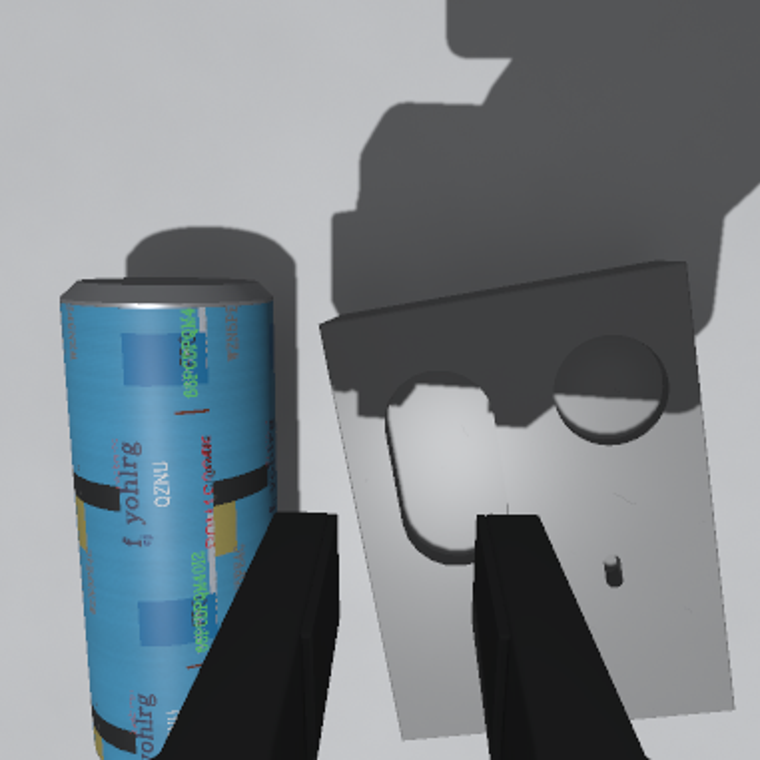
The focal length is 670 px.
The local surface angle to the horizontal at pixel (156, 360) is 17 degrees.
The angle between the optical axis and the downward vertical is 14 degrees.
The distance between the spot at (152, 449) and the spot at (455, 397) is 7.7 centimetres.
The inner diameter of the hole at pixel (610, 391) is 2.9 centimetres.
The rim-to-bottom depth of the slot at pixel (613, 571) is 0.9 centimetres.
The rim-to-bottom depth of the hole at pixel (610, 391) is 0.6 centimetres.
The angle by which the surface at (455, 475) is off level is 0 degrees.
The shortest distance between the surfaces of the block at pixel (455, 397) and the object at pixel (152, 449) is 1.4 centimetres.
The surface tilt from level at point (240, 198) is 0 degrees.
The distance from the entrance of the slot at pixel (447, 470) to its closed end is 0.7 centimetres.
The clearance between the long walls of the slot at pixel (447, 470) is 2.9 centimetres.
